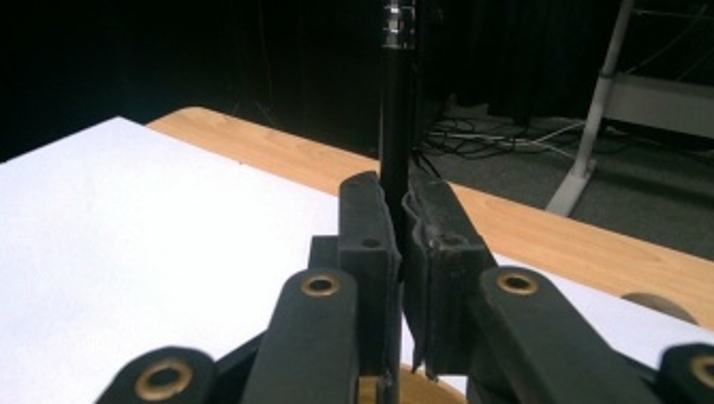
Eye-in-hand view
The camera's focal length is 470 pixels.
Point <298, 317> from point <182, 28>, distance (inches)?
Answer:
46 inches
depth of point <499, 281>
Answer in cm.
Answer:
7 centimeters
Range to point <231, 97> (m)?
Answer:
1.32 meters
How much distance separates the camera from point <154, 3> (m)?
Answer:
0.99 meters
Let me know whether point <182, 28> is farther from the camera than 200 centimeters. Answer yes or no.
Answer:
no
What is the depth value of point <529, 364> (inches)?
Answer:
2 inches
